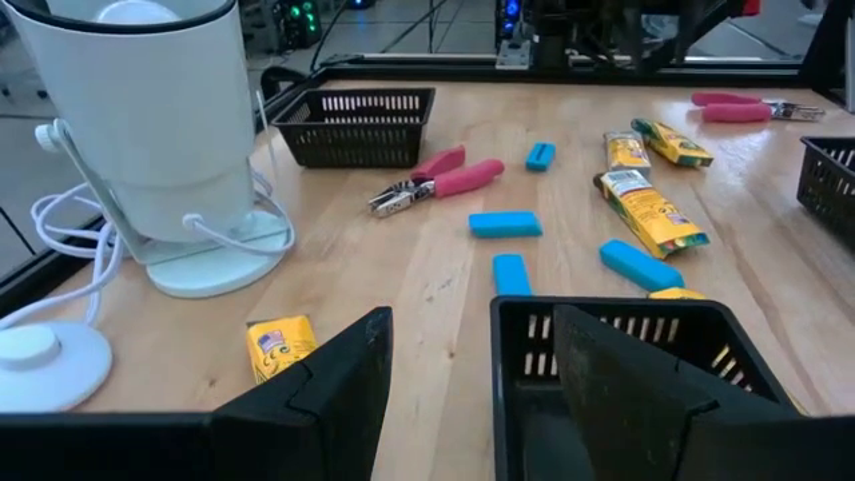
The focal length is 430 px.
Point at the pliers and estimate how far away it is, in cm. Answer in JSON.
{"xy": [437, 181], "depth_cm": 41.1}
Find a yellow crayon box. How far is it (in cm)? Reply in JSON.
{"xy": [672, 146], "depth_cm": 45.0}
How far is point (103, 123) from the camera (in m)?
0.235
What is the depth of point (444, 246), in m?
0.352
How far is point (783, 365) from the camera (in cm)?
24.5
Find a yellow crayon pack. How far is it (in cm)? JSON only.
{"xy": [665, 231], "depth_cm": 32.2}
